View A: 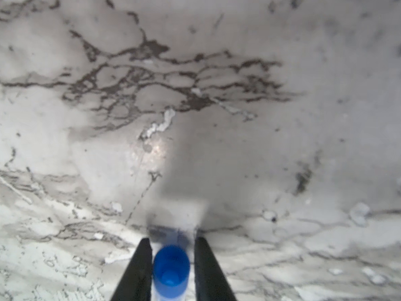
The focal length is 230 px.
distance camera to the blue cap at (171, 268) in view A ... 0.098 m.
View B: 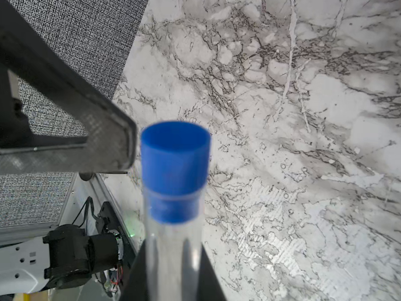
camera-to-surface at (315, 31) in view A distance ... 0.054 m.
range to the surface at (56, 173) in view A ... 0.088 m.
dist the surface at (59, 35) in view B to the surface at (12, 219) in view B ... 0.514 m.
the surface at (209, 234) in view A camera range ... 0.096 m.
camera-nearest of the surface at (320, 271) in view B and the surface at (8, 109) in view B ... The surface at (8, 109) in view B.
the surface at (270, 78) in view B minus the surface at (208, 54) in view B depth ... -0.069 m.
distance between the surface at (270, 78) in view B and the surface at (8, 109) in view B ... 0.280 m.
